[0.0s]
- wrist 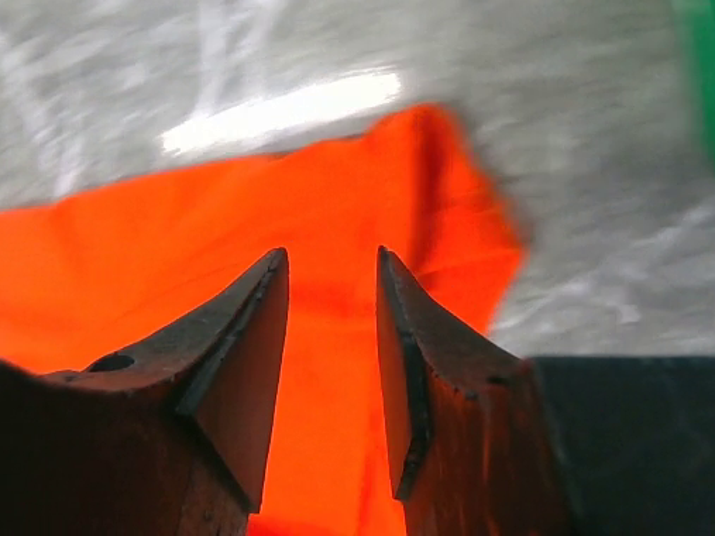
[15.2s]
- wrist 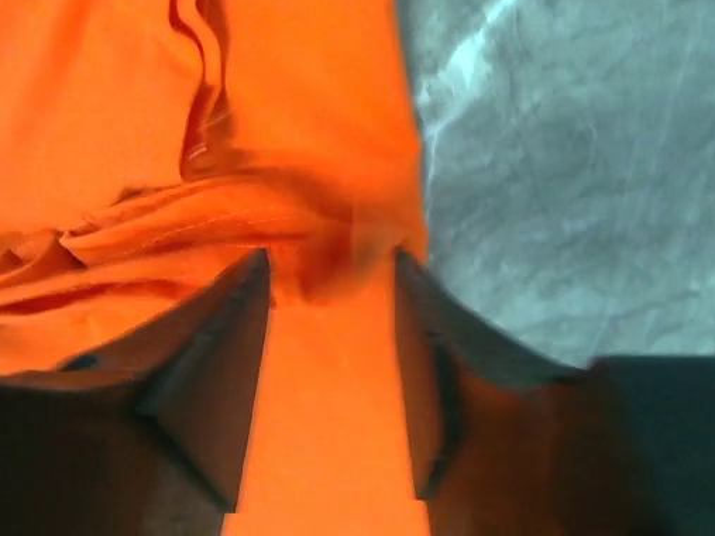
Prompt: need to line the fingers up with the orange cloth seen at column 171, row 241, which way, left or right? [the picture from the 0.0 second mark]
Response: Left.

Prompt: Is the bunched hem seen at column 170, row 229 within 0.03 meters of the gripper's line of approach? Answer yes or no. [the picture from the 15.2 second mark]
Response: No.

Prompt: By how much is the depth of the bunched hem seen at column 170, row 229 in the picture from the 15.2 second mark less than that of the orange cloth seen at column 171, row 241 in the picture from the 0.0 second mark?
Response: 0.069 meters.

